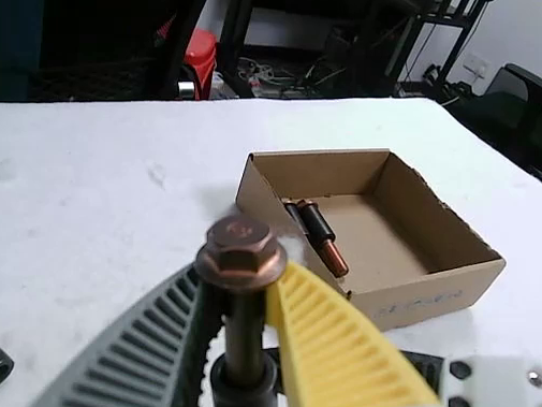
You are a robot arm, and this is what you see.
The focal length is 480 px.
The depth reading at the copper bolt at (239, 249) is 4.4 inches.
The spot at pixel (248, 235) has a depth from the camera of 4.6 inches.
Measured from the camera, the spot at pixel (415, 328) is 13.7 inches away.
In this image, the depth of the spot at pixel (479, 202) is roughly 21.0 inches.
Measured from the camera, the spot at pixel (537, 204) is 22.4 inches away.
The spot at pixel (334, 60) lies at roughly 123.5 inches from the camera.
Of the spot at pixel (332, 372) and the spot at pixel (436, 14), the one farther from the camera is the spot at pixel (436, 14).
